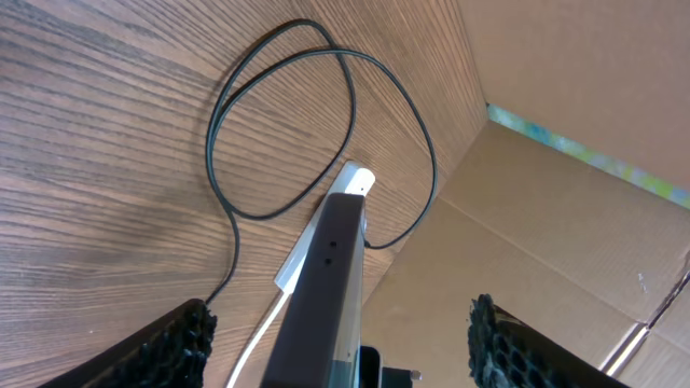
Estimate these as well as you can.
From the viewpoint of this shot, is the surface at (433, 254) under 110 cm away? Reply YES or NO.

YES.

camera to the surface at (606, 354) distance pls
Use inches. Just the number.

24.1

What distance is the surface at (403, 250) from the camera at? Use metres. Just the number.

0.833

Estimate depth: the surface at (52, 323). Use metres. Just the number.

0.288

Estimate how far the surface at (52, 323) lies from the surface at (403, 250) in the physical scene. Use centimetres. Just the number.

66.5

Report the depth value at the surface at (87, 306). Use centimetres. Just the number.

30.4

